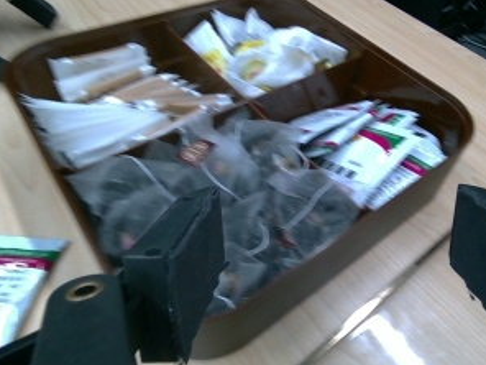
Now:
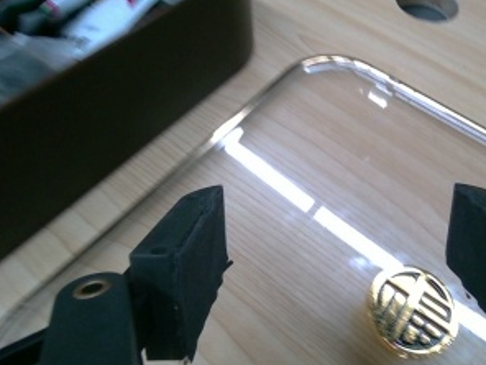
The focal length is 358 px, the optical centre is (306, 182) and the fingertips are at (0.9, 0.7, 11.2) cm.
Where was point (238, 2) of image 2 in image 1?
[455, 161]
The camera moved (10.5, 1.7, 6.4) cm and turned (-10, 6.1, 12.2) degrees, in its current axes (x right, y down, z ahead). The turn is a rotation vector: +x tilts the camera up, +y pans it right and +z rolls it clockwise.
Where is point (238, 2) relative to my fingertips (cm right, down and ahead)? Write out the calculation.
Match in image 1: (455, 161)
Lens distortion: small
Corrected for the turn = (455, 161) rotated by (10, -6.1, -12.2) degrees = (402, 72)
Disparity in x = 402 - 238 = 164 px
Pixels from centre = 402 - 306 = 96 px
Depth = (focal length × move right - pixels from centre × move ahead) / disparity = (358 × 10.5 - 96 × 6.4) / 164 = (3759 - 614.4) / 164 = 3144.6 / 164 = 19.2 cm
Right of the camera = (x - centre x) × depth / focal length = (238 - 306) × 19.2 / 358 = -3.6 cm
Down from the camera = (y - centre y) × depth / focal length = (2 - 182) × 19.2 / 358 = -9.7 cm
Offset = (right, down, depth) - fingertips = (-3.6, -9.7, 19.2) - (0.9, 0.7, 11.2) = (-4.5, -10.4, 8.0) cm
Would closing now pinch that exact spot? no
